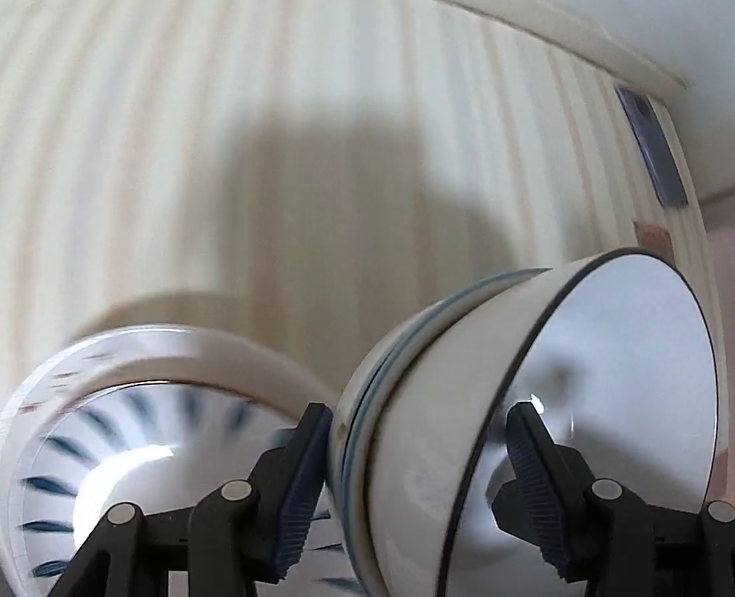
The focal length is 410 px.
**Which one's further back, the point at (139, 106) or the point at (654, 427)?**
The point at (139, 106) is further.

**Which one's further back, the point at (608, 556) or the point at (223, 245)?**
The point at (223, 245) is further.

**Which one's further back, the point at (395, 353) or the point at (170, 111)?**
The point at (170, 111) is further.

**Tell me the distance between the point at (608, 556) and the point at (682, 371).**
It's about 82 mm.

